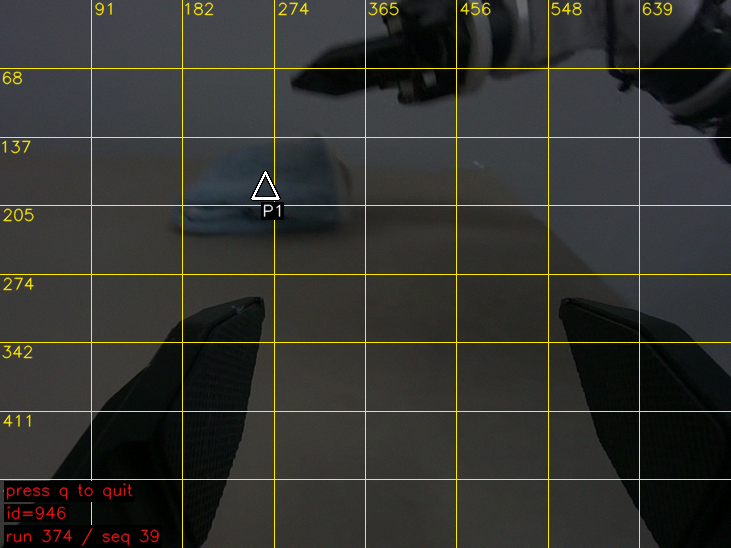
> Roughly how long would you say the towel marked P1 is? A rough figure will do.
14 centimetres
